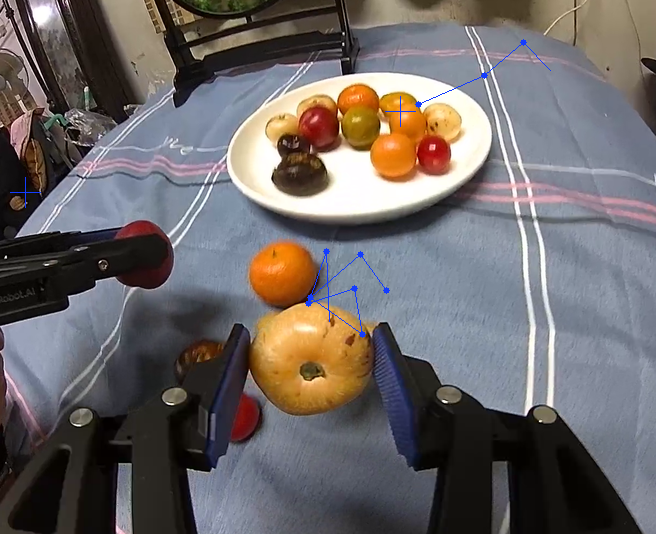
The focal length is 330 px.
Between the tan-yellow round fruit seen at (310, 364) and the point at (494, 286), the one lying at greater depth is the point at (494, 286).
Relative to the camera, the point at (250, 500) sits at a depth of 5.8 inches.
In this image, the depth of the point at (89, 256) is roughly 4.8 inches.
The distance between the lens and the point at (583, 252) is 7.4 inches.
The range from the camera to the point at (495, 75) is 14.0 inches.
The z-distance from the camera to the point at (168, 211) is 12.7 inches.
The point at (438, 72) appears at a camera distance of 15.2 inches.
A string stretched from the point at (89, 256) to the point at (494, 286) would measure 9.0 inches.
